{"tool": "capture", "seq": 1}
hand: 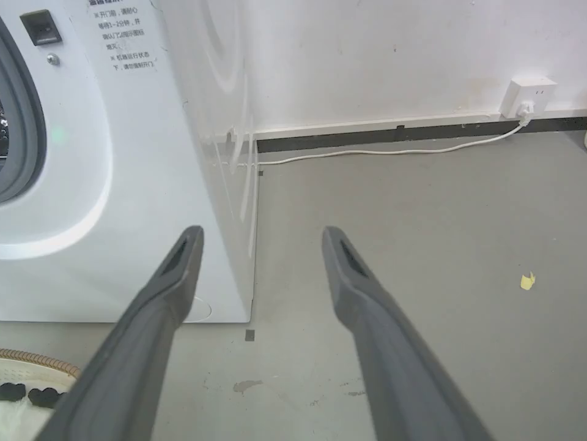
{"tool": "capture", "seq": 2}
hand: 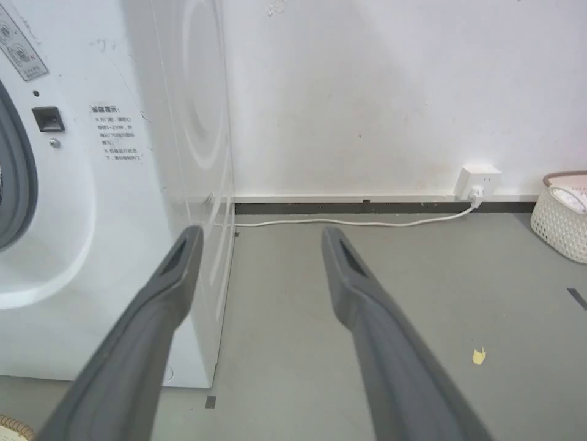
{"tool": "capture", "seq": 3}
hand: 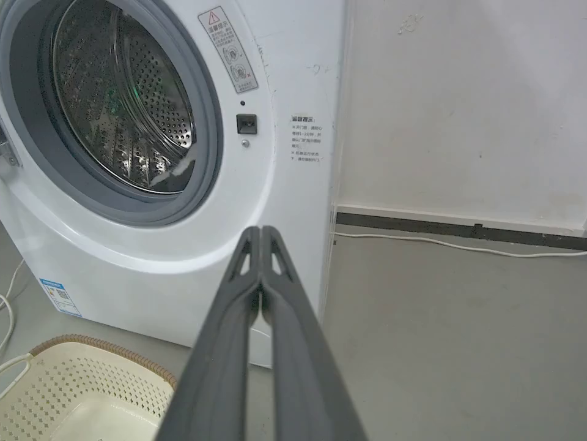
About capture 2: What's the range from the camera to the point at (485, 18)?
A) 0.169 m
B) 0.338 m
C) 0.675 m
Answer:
C
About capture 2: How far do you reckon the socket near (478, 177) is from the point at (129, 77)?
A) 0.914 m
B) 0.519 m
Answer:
A
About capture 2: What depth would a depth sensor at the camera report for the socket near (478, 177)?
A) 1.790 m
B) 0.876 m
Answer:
B
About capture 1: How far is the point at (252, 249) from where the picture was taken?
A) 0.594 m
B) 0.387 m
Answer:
A
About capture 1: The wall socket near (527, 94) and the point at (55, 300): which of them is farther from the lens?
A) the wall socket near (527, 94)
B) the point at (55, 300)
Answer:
A
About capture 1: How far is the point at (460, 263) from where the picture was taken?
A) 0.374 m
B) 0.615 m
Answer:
B
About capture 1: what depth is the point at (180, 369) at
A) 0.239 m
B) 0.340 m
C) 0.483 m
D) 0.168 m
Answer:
C
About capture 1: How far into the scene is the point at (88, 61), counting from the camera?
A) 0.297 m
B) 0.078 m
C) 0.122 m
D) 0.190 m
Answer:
D
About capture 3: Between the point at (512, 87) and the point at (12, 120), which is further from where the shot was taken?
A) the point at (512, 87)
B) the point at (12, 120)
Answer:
A
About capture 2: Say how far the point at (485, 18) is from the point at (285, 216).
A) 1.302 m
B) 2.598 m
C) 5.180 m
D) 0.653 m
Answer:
D
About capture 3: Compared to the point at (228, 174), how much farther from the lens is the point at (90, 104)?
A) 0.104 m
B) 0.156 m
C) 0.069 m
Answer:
C
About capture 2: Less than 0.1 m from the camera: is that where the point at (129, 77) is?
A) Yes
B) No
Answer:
B
